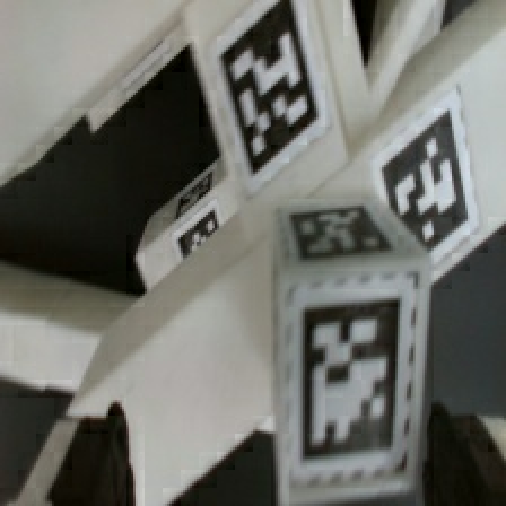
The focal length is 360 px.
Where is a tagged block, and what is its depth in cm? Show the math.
Position in the image: (351, 281)
Edges: (276, 352), (423, 352)
Span in the image = 423 - 276 = 147 px
True span ≈ 3.1 cm
Depth = focal length × true span / span in the image = 360 × 3.1 / 147 = 7.6 cm
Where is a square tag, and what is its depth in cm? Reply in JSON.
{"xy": [423, 175], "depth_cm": 10.0}
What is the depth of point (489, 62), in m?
0.096
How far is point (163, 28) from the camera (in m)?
0.091
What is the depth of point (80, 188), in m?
0.196
